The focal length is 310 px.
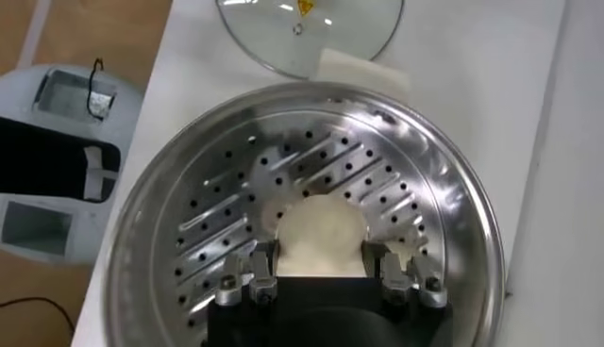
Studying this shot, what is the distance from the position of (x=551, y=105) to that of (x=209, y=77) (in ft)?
1.797

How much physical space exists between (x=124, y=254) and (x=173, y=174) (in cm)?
7.0

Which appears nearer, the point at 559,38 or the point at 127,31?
the point at 559,38

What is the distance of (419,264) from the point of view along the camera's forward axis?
0.171 m

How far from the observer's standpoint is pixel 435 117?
0.482 m

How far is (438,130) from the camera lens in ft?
0.777

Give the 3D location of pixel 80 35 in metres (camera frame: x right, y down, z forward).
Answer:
(-0.826, -0.512, 1.124)

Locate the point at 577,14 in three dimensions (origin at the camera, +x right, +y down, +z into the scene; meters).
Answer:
(0.458, -0.270, 0.519)

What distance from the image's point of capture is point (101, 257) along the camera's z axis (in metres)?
0.411

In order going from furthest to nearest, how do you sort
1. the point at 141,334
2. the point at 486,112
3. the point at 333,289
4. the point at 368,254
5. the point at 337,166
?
the point at 486,112 → the point at 337,166 → the point at 141,334 → the point at 368,254 → the point at 333,289

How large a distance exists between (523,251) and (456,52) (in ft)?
1.096

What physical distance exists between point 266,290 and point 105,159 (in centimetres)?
90.7

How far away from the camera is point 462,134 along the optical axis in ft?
1.594

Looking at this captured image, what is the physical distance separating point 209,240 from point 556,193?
0.540m

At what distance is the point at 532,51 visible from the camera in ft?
1.663

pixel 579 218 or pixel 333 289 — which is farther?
pixel 579 218

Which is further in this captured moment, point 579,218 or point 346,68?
point 579,218

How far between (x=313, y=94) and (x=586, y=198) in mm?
537

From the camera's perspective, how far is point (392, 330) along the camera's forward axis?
12.8cm

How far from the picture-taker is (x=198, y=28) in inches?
17.31

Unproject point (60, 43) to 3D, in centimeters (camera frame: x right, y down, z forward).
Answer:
(-89.1, -47.7, 111.5)

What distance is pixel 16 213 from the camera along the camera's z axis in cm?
85.0

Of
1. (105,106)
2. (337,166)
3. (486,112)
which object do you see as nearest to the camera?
(337,166)
